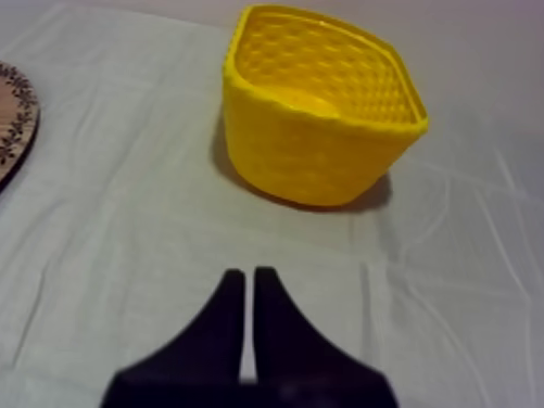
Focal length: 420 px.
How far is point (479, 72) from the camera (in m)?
0.598
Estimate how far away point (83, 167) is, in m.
0.347
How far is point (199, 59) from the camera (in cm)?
51.4
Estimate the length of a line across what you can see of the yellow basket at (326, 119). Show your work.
Physical size ~ 15.5 cm
Edge pixels: (224, 80), (412, 143)
Apparent size = sqrt((412 - 224)**2 + (143 - 80)**2) = 198 px
